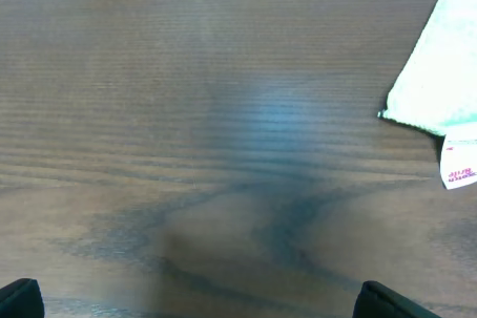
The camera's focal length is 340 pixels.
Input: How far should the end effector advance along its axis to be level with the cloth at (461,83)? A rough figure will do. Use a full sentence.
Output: The gripper's remaining advance to be level with the cloth is 168 mm.
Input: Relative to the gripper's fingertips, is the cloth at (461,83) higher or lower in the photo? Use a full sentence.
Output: The cloth at (461,83) is higher in the photo.
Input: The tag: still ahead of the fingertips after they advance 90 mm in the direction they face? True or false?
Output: True
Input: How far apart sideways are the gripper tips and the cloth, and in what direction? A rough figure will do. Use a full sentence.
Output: The lateral offset of the cloth from the gripper fingertips is 185 mm to the right.
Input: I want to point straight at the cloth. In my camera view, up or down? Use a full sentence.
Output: For pointing at the cloth, the required shift in the wrist image is up.
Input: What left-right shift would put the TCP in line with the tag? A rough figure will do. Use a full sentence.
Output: The lateral offset of the tag from the gripper fingertips is 166 mm to the right.
